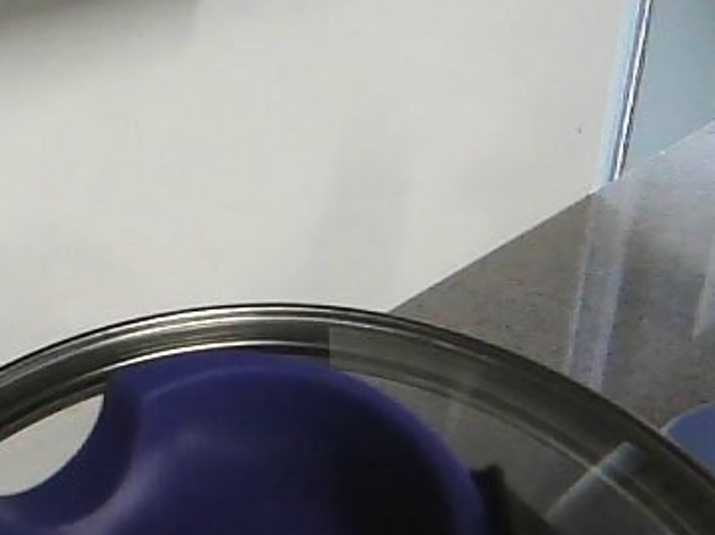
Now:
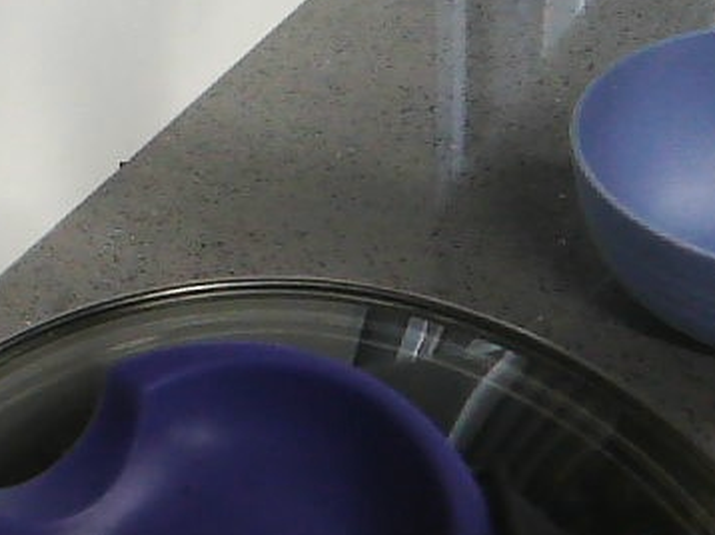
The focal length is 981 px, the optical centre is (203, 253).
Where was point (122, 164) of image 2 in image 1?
hidden
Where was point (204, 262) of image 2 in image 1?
hidden
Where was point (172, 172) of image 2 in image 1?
hidden
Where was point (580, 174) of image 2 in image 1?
hidden
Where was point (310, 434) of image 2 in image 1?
moved
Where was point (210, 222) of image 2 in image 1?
hidden
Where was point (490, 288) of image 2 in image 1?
out of view
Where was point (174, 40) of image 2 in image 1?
[341, 287]
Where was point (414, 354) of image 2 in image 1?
out of view
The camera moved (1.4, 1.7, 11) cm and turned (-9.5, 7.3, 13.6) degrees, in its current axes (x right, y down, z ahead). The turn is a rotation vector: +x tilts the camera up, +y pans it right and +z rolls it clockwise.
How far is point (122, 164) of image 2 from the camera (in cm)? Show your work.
Same point in image 1: hidden, so can't triangulate
Estimated depth ≈ 50.0 cm
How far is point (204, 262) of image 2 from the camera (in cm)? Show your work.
Same point in image 1: hidden, so can't triangulate
Estimated depth ≈ 43.5 cm
